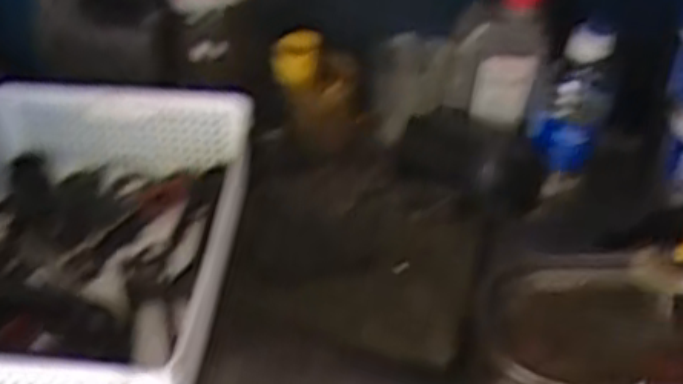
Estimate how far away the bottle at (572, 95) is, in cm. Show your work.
Edge pixels: (609, 26), (548, 166)
Real span ≈ 13.6 cm
Span in pixels = √((609 − 548)² + (166 − 26)²) = 153 px
Focal length ≈ 930 px
Depth = focal length × real span ÷ span in pixels = 930 × 13.6 ÷ 153 = 82.7 cm
